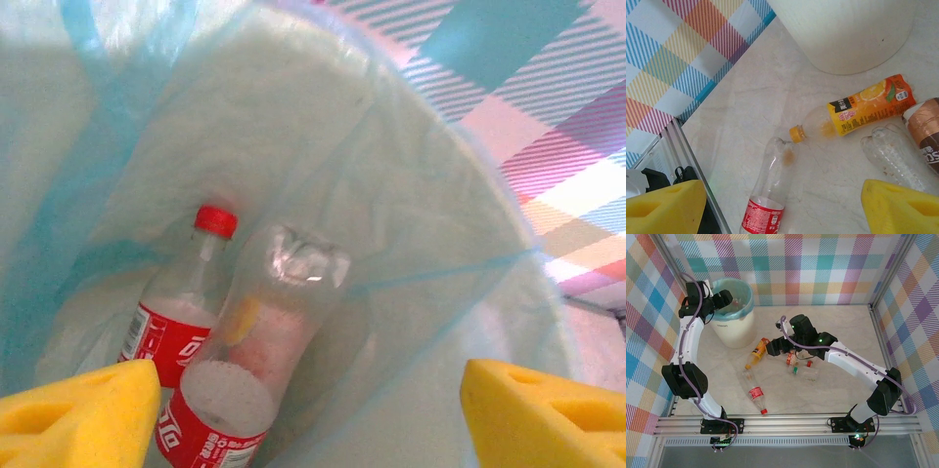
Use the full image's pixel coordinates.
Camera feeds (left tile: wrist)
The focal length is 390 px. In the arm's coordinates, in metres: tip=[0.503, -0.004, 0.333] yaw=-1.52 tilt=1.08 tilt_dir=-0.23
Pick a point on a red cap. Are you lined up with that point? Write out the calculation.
Red cap: pixel (216, 221)
Where the gripper would land if lowered straight down: (177, 431)
Offset right in the image ≈ 0.004 m
Offset up in the image ≈ 0.139 m
Image right, in the arm's axes = (cos(yaw), sin(yaw)) = (cos(-1.52), sin(-1.52)) = (0.051, -0.999)
Image up, in the arm's axes = (-sin(yaw), cos(yaw)) = (0.999, 0.051)
Move = offset right · image right + offset up · image up = 0.004 · (0.051, -0.999) + 0.139 · (0.999, 0.051) = (0.139, 0.003) m
New position = tip + move = (0.503, -0.004) + (0.139, 0.003) = (0.642, -0.001) m
Length of the move = √(0.139² + 0.003²) = 0.139 m
Lined up (within 0.02 m)? 0.139 ≥ 0.02, so no
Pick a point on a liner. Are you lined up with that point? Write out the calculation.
Liner: pixel (421, 223)
Where the gripper would land if lowered straight down: (177, 431)
Offset right in the image ≈ 0.099 m
Offset up in the image ≈ 0.105 m
Image right, in the arm's axes = (cos(yaw), sin(yaw)) = (cos(-1.52), sin(-1.52)) = (0.051, -0.999)
Image up, in the arm's axes = (-sin(yaw), cos(yaw)) = (0.999, 0.051)
Move = offset right · image right + offset up · image up = 0.099 · (0.051, -0.999) + 0.105 · (0.999, 0.051) = (0.110, -0.094) m
New position = tip + move = (0.503, -0.004) + (0.110, -0.094) = (0.613, -0.098) m
Length of the move = √(0.110² + (-0.094)²) = 0.145 m
Lined up (within 0.02 m)? 0.145 ≥ 0.02, so no
